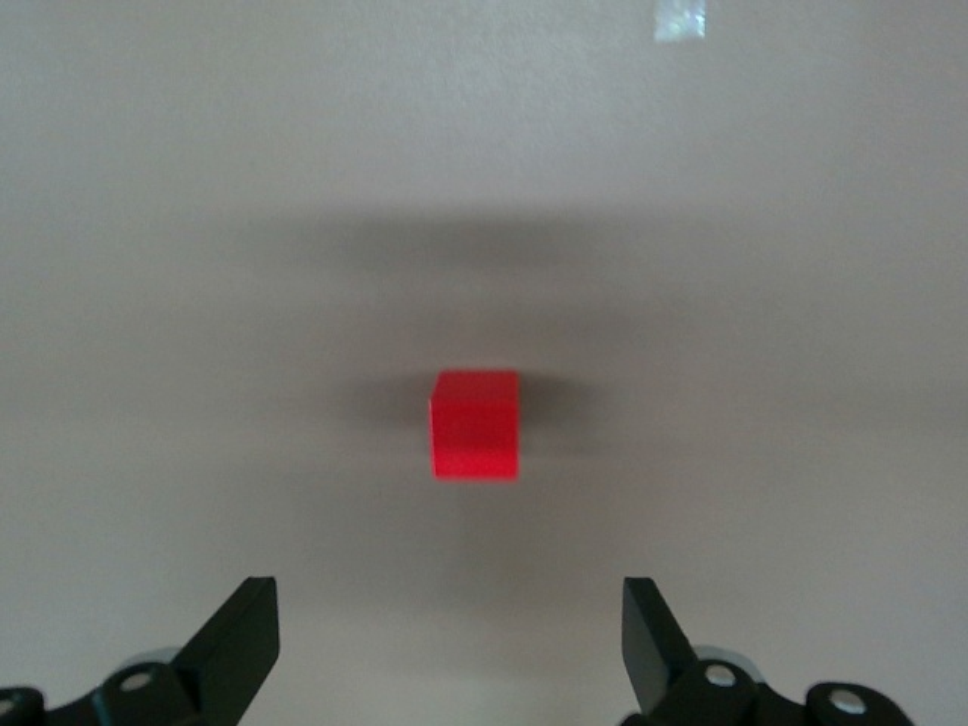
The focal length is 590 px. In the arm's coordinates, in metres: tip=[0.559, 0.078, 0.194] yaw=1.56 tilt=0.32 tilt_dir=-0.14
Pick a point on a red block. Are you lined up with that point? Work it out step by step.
Red block: pixel (472, 401)
Spot straight below the gripper: (484, 344)
Gap right in the image: about -0.004 m
Gap up in the image: about -0.013 m
Image right, in the arm's axes = (cos(yaw), sin(yaw)) = (cos(1.56), sin(1.56)) = (0.011, 1.000)
Image up, in the arm's axes = (-sin(yaw), cos(yaw)) = (-1.000, 0.011)
Move = gap right * image right + gap up * image up = -0.004 * (0.011, 1.000) + (-0.013) * (-1.000, 0.011) = (0.013, -0.004) m
Target = tip + move = (0.559, 0.078) + (0.013, -0.004) = (0.572, 0.074) m
Length of the move = sqrt(0.013^2 + (-0.004)^2) = 0.014 m
Lined up (within 0.02 m)? 0.014 < 0.02, so yes
